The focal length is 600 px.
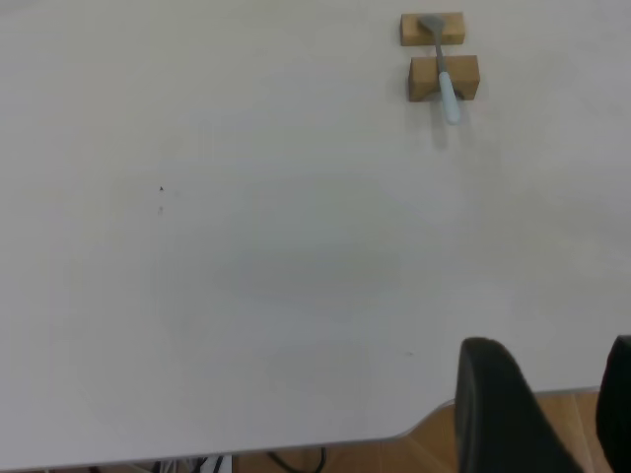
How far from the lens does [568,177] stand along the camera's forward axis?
1.748ft

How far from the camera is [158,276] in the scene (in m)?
0.506

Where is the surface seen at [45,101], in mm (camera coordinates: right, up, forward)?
(-268, 139, 592)

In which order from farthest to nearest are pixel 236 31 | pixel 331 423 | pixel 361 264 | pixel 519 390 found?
pixel 236 31 → pixel 361 264 → pixel 331 423 → pixel 519 390

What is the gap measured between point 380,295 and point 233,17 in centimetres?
34.1

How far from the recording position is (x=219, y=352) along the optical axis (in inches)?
18.74

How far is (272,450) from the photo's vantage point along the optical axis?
0.443 m

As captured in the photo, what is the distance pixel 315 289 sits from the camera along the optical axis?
0.496 metres

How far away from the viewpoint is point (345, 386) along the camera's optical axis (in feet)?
1.511

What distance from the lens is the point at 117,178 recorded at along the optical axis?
1.803 ft

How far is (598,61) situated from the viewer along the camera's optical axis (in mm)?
588

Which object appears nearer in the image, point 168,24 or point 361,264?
point 361,264

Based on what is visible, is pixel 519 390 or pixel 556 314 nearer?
pixel 519 390

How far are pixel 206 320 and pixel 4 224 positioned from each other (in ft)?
0.677

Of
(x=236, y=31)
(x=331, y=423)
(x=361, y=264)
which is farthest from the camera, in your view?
(x=236, y=31)

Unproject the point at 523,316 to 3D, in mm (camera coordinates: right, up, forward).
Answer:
(159, -58, 479)

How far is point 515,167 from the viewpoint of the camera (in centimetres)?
54.0

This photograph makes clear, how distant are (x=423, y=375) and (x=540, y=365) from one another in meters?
0.089

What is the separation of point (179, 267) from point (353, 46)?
0.283 m

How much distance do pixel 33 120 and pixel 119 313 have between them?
0.741ft

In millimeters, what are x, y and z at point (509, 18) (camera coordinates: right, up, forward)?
(189, 228, 616)

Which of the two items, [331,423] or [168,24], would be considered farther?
[168,24]

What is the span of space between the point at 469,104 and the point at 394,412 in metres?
0.296
